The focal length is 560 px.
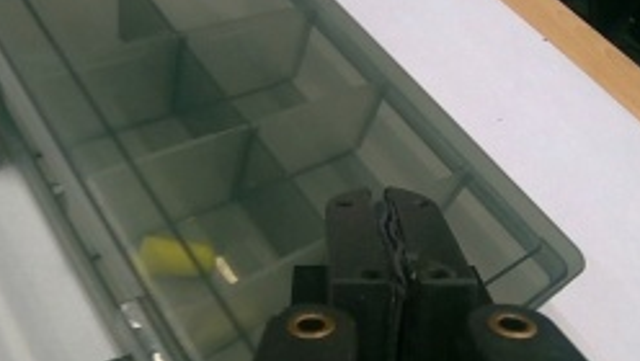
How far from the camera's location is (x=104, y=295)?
5.49 inches

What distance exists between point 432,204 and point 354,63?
134 millimetres

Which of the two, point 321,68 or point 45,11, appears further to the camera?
point 321,68

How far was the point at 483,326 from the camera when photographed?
0.071 m

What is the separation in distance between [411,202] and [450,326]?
3.4 cm

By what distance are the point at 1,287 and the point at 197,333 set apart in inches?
3.10

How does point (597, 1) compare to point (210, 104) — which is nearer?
point (210, 104)

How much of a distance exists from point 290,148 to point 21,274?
0.099 m

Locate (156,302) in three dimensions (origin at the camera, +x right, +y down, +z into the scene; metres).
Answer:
(-0.039, 0.030, 0.134)

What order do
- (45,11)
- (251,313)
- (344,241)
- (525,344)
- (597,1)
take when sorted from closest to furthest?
(525,344) → (344,241) → (251,313) → (45,11) → (597,1)

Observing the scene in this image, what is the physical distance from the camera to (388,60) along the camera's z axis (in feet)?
0.732

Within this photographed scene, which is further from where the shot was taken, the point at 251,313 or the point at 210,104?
the point at 210,104

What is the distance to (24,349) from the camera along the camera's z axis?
0.533 feet

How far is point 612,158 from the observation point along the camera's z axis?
0.298 m

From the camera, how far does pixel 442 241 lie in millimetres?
91

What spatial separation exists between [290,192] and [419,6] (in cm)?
20.9

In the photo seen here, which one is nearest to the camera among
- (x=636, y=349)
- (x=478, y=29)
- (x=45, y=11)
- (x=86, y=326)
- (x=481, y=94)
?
(x=86, y=326)

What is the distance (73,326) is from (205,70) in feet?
0.308

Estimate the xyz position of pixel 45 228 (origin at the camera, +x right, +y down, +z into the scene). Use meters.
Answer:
(-0.092, 0.016, 0.189)

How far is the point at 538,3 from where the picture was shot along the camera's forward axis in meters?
0.432

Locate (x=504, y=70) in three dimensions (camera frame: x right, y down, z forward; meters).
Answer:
(0.106, -0.063, 0.323)

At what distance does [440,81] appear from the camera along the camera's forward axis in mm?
299

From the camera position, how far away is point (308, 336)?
0.228 feet
